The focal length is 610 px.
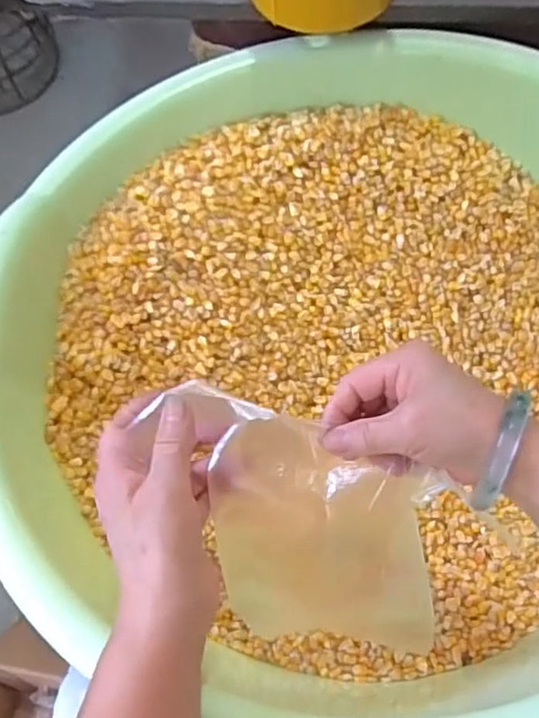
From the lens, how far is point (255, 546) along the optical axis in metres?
0.35

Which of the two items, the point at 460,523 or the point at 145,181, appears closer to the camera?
the point at 460,523

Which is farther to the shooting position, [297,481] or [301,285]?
[301,285]

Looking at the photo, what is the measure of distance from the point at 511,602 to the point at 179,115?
0.49 m

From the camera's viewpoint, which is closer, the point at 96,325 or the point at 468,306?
the point at 96,325

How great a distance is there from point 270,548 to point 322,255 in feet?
1.00

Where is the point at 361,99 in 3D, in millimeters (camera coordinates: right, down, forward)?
(89, -228, 611)

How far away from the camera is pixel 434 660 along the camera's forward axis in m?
0.43

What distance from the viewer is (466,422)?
30.9cm

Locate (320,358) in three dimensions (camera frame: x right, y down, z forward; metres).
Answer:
(0.049, 0.003, 0.566)

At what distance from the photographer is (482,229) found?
57.8 cm

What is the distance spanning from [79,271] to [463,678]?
17.42 inches

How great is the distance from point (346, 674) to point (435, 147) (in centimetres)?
46.7

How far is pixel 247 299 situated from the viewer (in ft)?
1.83

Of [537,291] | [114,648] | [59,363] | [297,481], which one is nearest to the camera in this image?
[114,648]

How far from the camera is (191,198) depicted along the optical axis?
55.9cm

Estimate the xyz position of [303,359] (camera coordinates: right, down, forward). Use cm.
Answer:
(3.3, 0.4, 56.0)

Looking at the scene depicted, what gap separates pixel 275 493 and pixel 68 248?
294mm

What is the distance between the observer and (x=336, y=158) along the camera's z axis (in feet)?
1.93

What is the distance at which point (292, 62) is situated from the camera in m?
0.59

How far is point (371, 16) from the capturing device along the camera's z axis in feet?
1.82

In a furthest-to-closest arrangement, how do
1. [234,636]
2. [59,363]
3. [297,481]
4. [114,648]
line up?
[59,363]
[234,636]
[297,481]
[114,648]

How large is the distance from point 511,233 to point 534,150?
75 millimetres
